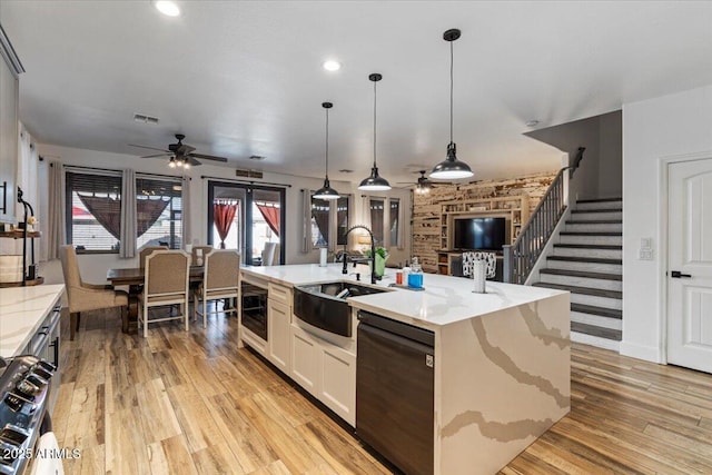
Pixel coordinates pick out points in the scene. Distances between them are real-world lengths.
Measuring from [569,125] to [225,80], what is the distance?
17.9 ft

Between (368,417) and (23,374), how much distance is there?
1.58 m

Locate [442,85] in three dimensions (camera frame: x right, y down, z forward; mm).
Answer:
(788, -1392, 3084)

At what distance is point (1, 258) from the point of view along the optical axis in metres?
2.64

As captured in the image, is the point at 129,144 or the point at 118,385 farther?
the point at 129,144

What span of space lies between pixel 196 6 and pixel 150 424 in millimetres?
2723

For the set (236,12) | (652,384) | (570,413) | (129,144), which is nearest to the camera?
(236,12)

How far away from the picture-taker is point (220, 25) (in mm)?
2203

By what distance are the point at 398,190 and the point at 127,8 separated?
821 centimetres

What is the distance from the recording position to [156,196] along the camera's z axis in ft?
20.5

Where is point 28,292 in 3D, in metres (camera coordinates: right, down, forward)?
(-2.28, 0.38, 2.35)

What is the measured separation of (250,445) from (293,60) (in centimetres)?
275

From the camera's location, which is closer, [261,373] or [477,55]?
[477,55]

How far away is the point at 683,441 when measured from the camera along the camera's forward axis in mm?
2146

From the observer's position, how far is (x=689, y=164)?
10.8 ft

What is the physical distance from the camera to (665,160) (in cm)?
339

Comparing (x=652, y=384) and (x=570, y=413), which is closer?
(x=570, y=413)

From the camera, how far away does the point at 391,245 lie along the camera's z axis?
9.70 m

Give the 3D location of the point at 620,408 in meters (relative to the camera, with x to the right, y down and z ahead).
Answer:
(1.97, 1.28, 2.52)

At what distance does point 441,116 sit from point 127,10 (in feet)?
9.93

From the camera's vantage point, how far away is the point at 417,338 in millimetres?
1680

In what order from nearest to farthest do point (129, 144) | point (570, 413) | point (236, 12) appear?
point (236, 12), point (570, 413), point (129, 144)

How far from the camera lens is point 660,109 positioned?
11.2 ft
